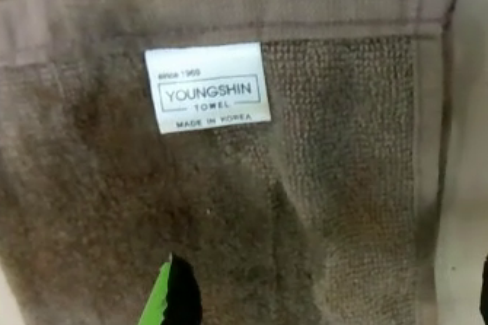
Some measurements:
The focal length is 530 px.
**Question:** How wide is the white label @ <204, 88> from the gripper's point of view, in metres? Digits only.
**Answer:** 0.02

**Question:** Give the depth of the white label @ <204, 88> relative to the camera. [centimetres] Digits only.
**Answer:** 14

